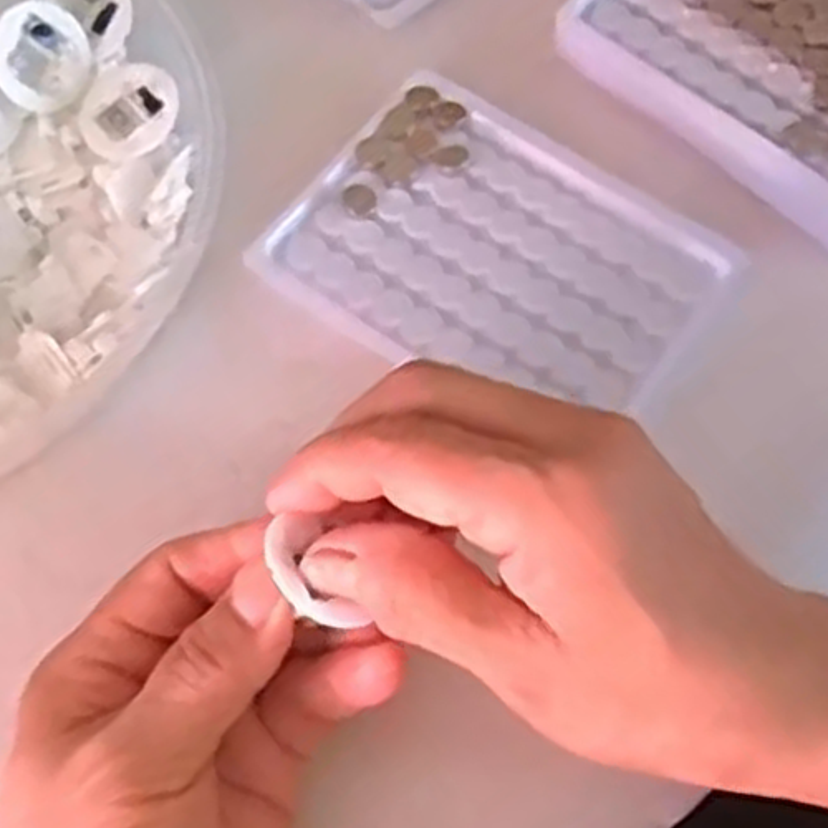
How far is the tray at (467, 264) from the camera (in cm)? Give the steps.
Edge pixels: (328, 166), (673, 369)
True size ≈ 12.7 cm
Apparent size = √((673 - 328)² + (369 - 166)²) = 400 px
Focal length ≈ 1190 px
Distance from the camera = focal length × true size / apparent size = 1190 × 12.7 / 400 = 37.8 cm
